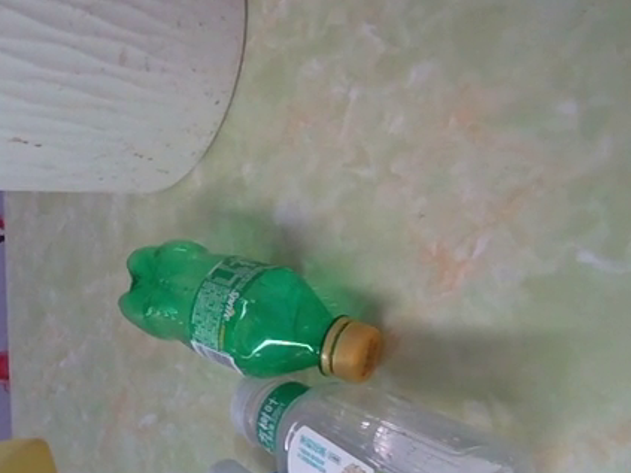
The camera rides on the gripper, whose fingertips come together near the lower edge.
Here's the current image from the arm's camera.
Prompt: Is the bin at (32, 24) less than 650 millimetres away from the gripper tips or not?
[A] No
[B] Yes
Response: [B]

